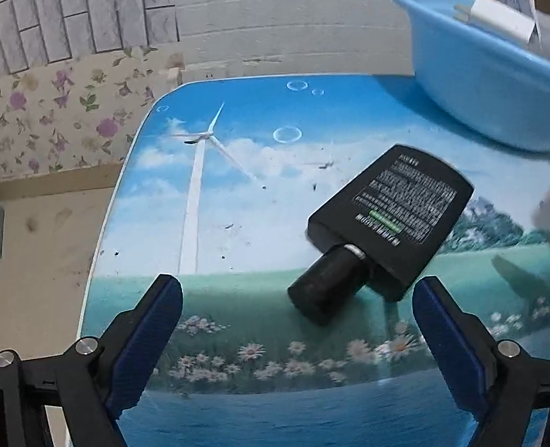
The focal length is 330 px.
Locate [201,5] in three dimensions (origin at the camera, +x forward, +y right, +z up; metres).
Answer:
(0.577, -0.169, 0.467)

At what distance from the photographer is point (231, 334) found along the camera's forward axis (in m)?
0.139

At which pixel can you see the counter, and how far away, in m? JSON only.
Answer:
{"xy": [241, 164], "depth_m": 0.211}

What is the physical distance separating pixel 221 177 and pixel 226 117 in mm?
71

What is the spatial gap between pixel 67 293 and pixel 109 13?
2.298ft

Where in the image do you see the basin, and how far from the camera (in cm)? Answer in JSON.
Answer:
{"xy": [495, 95], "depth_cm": 18.3}

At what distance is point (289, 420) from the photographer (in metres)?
0.114

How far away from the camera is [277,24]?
2.085 feet

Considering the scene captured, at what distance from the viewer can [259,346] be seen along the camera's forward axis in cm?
13.6

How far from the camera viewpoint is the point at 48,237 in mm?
833

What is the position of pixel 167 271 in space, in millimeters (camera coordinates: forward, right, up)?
(160, -55, -25)

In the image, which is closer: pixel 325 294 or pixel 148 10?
pixel 325 294

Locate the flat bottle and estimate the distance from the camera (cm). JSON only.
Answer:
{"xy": [392, 220], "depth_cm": 14.7}

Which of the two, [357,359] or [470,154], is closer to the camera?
[357,359]

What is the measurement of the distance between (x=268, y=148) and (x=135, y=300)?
0.436 ft

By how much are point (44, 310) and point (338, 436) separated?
88.6 cm

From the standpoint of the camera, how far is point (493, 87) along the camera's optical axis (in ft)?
0.589

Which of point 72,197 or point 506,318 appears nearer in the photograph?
point 506,318

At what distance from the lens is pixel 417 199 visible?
0.154m

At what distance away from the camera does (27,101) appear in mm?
675
